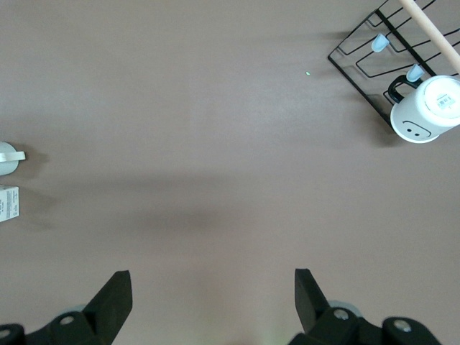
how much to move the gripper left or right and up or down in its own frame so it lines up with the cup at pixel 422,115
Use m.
Right 0.318 metres, then up 0.120 metres.

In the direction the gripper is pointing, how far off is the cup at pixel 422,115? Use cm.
Around 28.9 centimetres.

